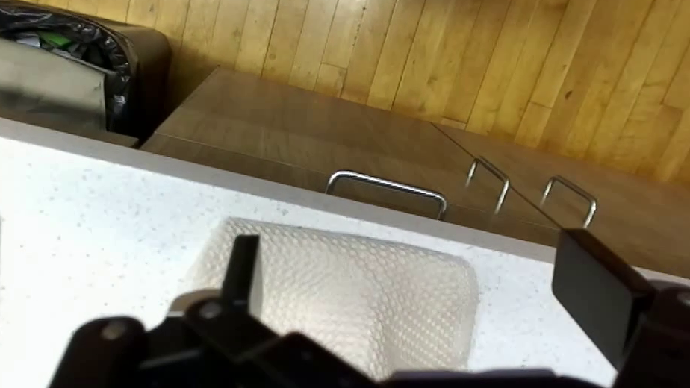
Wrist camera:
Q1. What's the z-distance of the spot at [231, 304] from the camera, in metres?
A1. 0.12

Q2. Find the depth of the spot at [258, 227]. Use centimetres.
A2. 34

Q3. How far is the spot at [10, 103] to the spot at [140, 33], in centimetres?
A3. 25

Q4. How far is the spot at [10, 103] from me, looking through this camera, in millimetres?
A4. 645

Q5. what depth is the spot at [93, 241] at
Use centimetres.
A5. 33

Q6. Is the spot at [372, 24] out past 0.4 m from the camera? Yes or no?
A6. Yes

